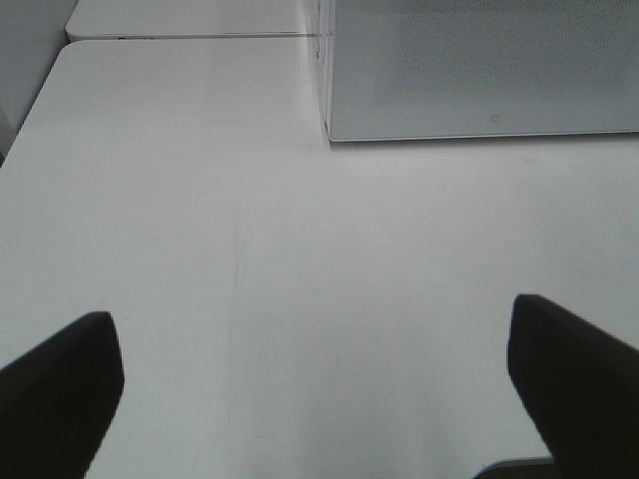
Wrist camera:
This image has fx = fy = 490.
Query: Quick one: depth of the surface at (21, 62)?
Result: 57.7 centimeters
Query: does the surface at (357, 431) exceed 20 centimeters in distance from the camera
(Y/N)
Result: Y
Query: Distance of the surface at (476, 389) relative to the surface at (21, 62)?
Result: 59.2 centimeters
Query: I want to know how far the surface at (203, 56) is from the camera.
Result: 65.6 centimeters
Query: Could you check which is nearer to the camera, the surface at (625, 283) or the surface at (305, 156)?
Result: the surface at (625, 283)
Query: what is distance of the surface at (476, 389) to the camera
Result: 36.3 centimeters
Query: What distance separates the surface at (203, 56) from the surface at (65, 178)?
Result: 25.1 centimeters
